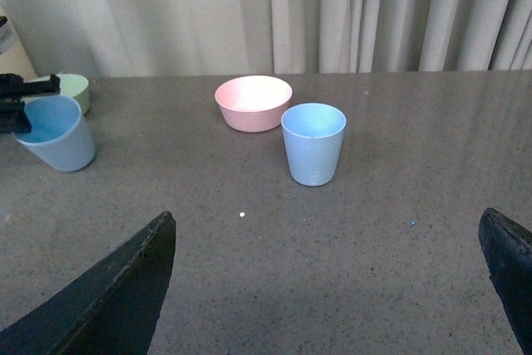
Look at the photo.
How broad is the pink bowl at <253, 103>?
My estimate is 11.2 cm.
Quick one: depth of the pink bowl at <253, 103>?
62.0 cm.
